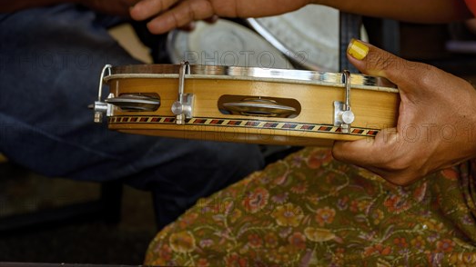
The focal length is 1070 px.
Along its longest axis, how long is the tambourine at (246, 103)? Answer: 250 mm
